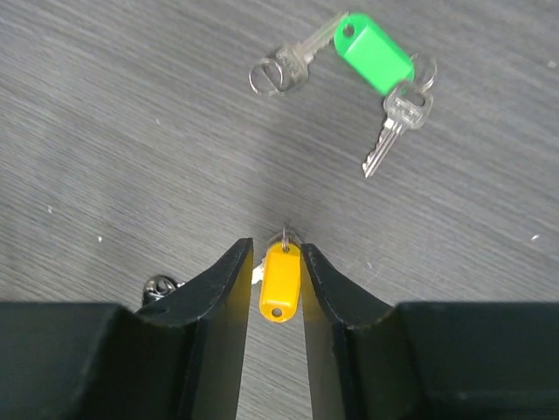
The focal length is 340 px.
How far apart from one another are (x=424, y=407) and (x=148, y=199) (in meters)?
0.191

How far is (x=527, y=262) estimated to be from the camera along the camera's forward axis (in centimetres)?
18.9

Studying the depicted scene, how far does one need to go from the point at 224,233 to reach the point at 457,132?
140 millimetres

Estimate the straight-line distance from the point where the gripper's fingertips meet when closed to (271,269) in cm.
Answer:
4.8

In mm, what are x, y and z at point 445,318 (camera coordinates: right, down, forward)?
(16, 11, 34)

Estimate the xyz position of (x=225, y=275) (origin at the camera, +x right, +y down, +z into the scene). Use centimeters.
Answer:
(-1.6, 2.0, 10.2)

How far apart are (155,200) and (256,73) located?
9.2cm

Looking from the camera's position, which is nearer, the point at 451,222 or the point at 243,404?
the point at 451,222

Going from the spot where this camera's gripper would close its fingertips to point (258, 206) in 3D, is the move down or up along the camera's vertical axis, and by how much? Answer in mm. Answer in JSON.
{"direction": "up", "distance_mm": 20}

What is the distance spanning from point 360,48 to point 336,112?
0.110 ft

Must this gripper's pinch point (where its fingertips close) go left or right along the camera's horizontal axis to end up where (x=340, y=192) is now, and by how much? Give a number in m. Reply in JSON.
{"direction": "right", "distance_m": 0.036}

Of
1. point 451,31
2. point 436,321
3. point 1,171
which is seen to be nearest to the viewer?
point 436,321

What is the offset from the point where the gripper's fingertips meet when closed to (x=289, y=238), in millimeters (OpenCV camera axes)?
(8, -2, 46)

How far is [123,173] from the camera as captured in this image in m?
0.197

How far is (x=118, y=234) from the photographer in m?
0.202

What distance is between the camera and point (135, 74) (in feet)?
0.620

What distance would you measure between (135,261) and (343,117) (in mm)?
146

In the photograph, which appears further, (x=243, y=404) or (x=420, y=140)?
(x=243, y=404)

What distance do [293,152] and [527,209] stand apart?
0.131m

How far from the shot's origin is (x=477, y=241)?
189mm

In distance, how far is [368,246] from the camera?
0.193m

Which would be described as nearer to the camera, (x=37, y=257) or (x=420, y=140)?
(x=420, y=140)

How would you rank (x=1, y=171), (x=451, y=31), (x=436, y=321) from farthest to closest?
(x=1, y=171)
(x=451, y=31)
(x=436, y=321)

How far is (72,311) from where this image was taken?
0.112 ft

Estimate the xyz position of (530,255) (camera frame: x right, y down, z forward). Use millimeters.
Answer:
(139, 25, 189)

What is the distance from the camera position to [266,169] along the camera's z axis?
191 millimetres

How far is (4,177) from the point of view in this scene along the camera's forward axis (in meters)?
0.201
